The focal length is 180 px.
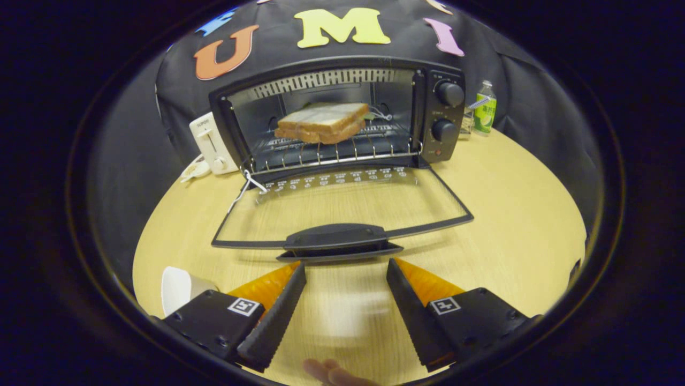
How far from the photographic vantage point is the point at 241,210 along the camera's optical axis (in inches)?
8.51

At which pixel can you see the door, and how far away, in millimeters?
[343, 215], 206 millimeters

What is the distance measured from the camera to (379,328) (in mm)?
110

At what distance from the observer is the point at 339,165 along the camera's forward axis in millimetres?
247

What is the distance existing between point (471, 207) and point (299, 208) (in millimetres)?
235

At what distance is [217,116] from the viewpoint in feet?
0.491

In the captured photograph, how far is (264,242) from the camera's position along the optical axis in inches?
5.60

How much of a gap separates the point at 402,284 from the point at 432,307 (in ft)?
0.134

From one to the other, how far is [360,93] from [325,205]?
301 mm

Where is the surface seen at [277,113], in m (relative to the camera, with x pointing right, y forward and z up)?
(-0.154, 0.321, 0.219)

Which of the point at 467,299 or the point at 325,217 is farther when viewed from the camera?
the point at 325,217

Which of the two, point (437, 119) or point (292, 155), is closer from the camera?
point (437, 119)

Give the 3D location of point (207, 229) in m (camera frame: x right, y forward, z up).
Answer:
(-0.207, 0.195, -0.050)

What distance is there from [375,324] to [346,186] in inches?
7.71

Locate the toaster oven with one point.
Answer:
(343, 114)

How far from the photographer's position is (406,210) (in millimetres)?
206

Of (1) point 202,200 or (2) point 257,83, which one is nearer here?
(2) point 257,83

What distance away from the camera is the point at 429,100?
0.162 m

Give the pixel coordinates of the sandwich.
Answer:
(324,122)

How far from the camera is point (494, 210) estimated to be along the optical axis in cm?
19.3
